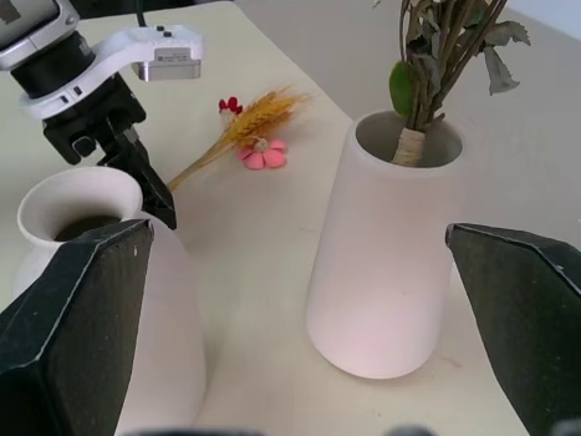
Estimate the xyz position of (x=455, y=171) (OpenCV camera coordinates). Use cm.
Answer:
(6.8, -1.9, 20.6)

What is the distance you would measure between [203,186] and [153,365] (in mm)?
226

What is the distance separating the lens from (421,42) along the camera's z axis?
0.658 ft

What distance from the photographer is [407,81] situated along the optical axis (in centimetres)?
21.5

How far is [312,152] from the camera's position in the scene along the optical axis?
460mm

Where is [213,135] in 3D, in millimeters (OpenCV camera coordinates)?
(-76, -81, 472)

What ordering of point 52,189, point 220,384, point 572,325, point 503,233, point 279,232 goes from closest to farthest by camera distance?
point 572,325 → point 503,233 → point 52,189 → point 220,384 → point 279,232

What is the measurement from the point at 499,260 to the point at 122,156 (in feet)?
0.877

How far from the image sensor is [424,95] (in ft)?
0.712

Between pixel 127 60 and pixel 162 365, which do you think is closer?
pixel 162 365

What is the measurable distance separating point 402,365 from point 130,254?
0.214 meters

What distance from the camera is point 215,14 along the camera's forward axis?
0.719m

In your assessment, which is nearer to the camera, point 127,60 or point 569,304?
point 569,304

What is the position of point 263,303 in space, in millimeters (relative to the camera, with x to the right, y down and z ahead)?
(-18, 55, 321)

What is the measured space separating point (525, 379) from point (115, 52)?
0.889 ft

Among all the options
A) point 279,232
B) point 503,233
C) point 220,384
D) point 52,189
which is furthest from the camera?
point 279,232

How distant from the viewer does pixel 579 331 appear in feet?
0.229

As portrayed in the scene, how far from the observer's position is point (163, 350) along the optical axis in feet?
0.670

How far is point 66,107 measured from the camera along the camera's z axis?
0.277 m

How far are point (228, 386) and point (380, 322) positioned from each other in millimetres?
93

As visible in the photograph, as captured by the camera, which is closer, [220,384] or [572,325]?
[572,325]

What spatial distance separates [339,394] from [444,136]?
151 mm

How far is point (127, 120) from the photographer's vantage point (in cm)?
30.7
